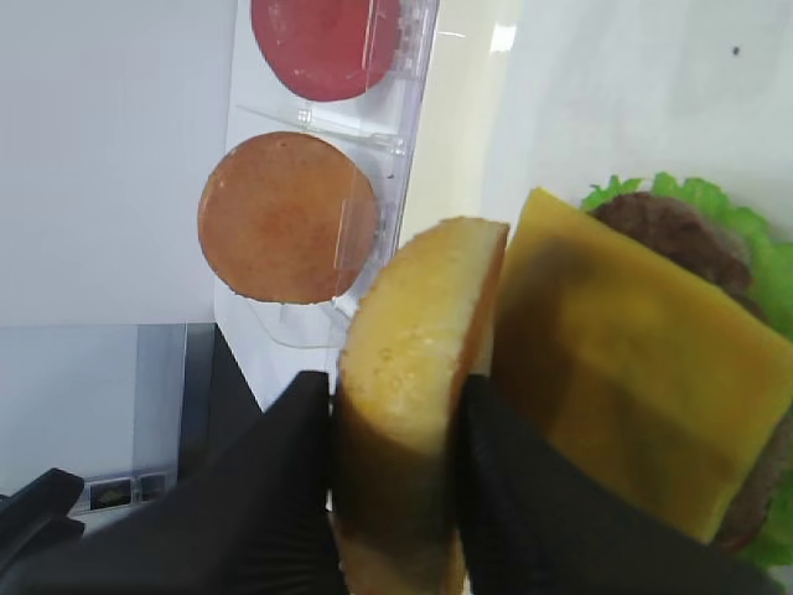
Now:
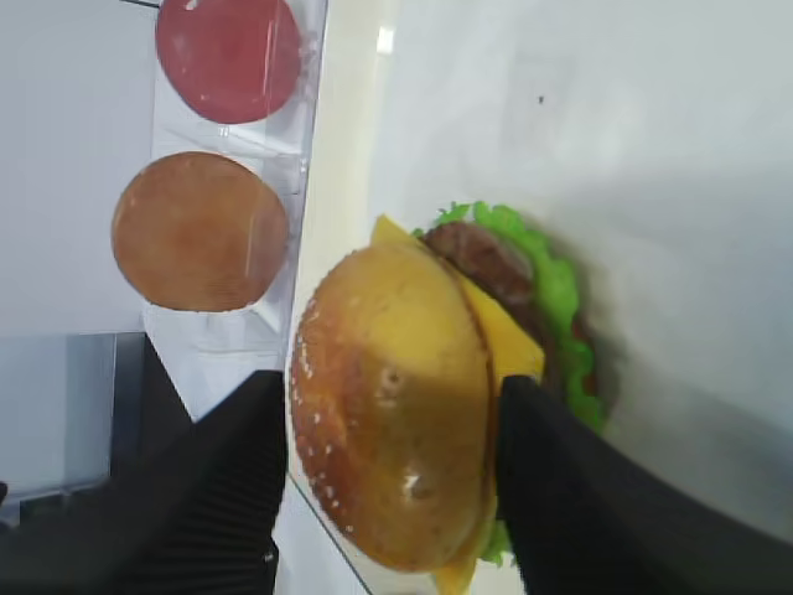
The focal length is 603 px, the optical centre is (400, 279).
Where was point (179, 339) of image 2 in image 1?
[251, 331]
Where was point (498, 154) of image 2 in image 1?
[669, 119]
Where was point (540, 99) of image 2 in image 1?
[735, 51]
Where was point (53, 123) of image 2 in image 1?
[132, 111]
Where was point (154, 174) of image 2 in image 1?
[243, 154]
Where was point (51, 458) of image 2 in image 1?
[119, 443]
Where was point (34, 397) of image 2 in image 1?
[104, 383]
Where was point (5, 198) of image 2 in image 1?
[84, 186]
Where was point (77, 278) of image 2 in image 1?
[151, 267]
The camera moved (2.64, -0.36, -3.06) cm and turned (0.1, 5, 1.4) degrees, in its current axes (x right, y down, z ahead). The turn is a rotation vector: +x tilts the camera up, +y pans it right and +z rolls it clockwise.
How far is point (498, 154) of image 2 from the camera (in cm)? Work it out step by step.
Same point in image 1: (669, 119)
Lens distortion: small
Corrected for the turn = (669, 119) rotated by (-0.1, -5, -1.4) degrees = (604, 120)
Disparity in x = 604 - 498 = 106 px
Pixels from centre = 604 - 400 = 204 px
Depth = (focal length · move right - pixels from centre · move ahead) / disparity = (603 · 2.64 - 204 · (-3.06)) / 106 = (1591.92 - (-624.24)) / 106 = 2216.16 / 106 = 20.9 cm
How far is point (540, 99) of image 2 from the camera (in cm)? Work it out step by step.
Same point in image 1: (735, 51)
Lens distortion: small
Corrected for the turn = (735, 51) rotated by (-0.1, -5, -1.4) degrees = (664, 55)
Disparity in x = 664 - 540 = 124 px
Pixels from centre = 664 - 400 = 264 px
Depth = (focal length · move right - pixels from centre · move ahead) / disparity = (603 · 2.64 - 264 · (-3.06)) / 124 = (1591.92 - (-807.84)) / 124 = 2399.76 / 124 = 19.4 cm
